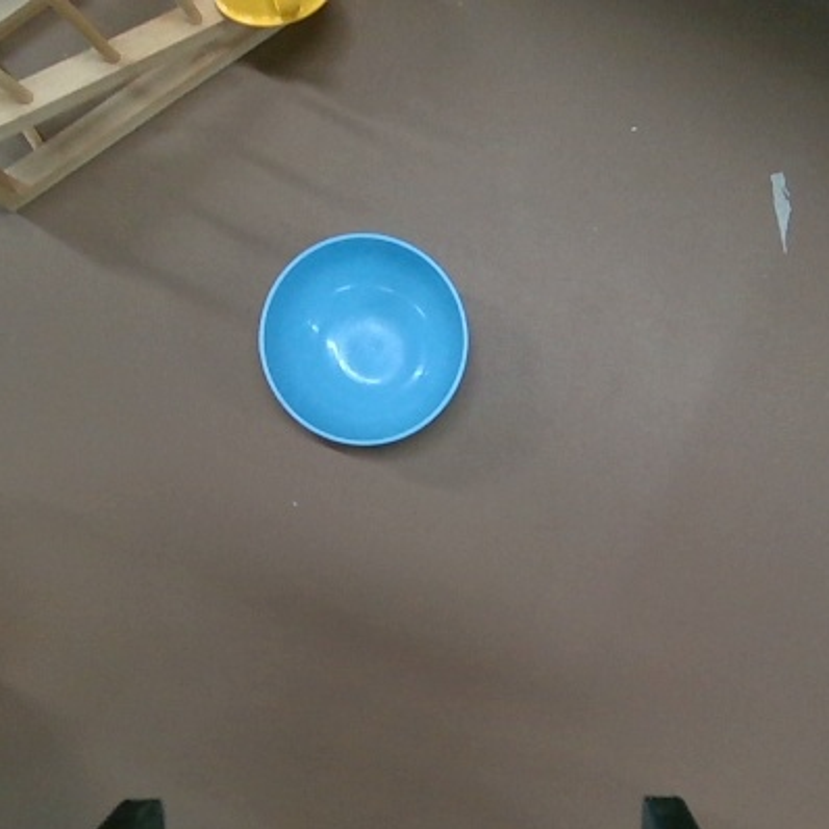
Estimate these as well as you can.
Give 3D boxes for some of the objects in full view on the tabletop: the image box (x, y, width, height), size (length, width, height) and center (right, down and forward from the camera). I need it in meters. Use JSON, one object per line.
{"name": "blue bowl", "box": [260, 233, 209, 213], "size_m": [0.132, 0.131, 0.042], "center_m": [-0.032, -0.048, 0.560]}

